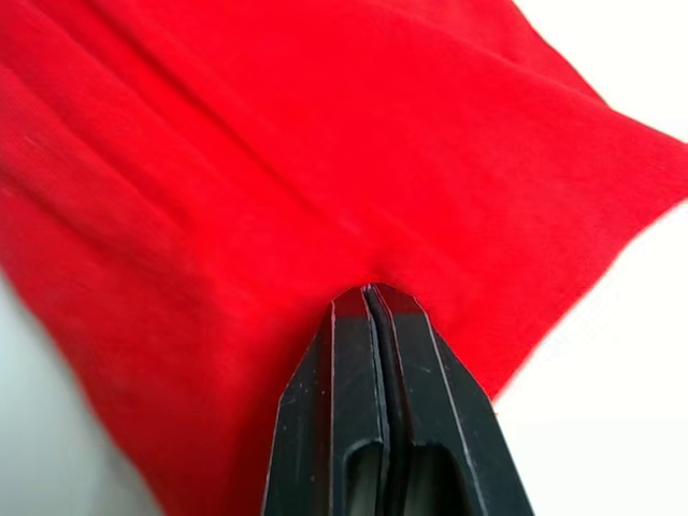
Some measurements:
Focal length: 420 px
Calculate the distance from the surface at 562,398 to the surface at 154,374.
(A) 14.4 centimeters (B) 22.3 centimeters (C) 9.3 centimeters
C

Calculate the distance from the surface at 185,63 to the surface at 108,429.
(A) 16.7 centimeters (B) 8.5 centimeters
B

Calculate the distance from the surface at 175,181 to the surface at 507,346.
(A) 23.2 centimeters (B) 14.0 centimeters (C) 8.4 centimeters
C

For this image, determine the depth of the surface at 154,374.
(A) 4.0 centimeters (B) 17.0 centimeters (C) 8.3 centimeters (D) 2.0 centimeters
C

How far into the scene is the surface at 108,425, counting from the camera?
(A) 8.0 centimeters (B) 33.9 centimeters (C) 3.9 centimeters (D) 16.5 centimeters
A

How far away from the viewer does the surface at 108,429 sit?
(A) 16.1 centimeters (B) 4.0 centimeters (C) 8.0 centimeters (D) 2.0 centimeters
C

At what distance from the camera does the surface at 507,346 appear?
(A) 9.6 centimeters (B) 16.3 centimeters (C) 5.6 centimeters
A

Guess how far the surface at 185,63 is from the lens.
(A) 6.9 centimeters (B) 10.4 centimeters
B

